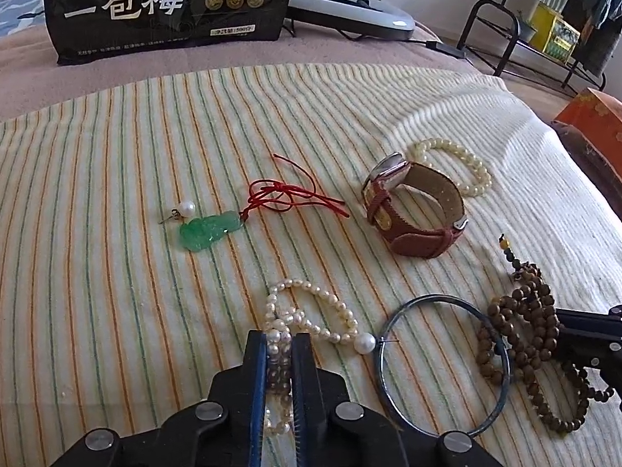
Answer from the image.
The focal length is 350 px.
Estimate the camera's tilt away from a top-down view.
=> 41 deg
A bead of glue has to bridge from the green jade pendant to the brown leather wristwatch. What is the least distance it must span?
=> 6.1 centimeters
